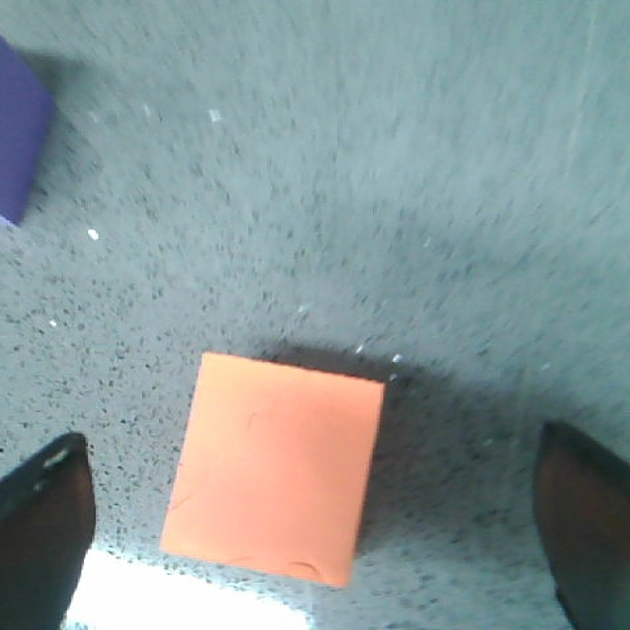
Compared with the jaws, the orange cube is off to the left.
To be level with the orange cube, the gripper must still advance 7.4 cm.
